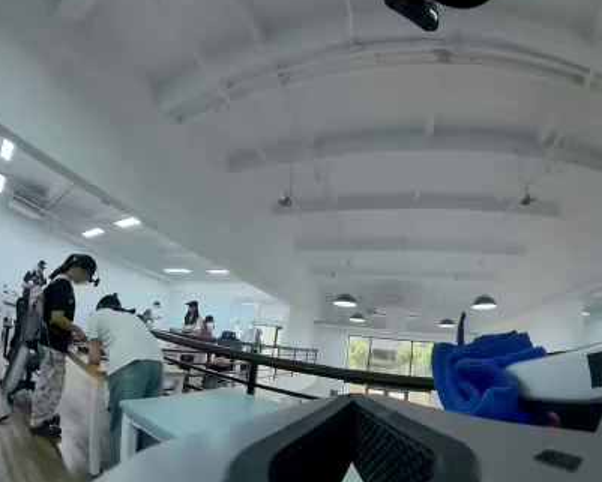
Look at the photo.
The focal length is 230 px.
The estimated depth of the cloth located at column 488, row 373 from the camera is 0.11 metres.
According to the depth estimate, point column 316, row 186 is 4.00 metres from the camera.
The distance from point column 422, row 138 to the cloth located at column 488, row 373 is 3.16 metres.
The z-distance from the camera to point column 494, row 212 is 3.43 metres.
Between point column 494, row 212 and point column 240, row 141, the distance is 4.47 metres.
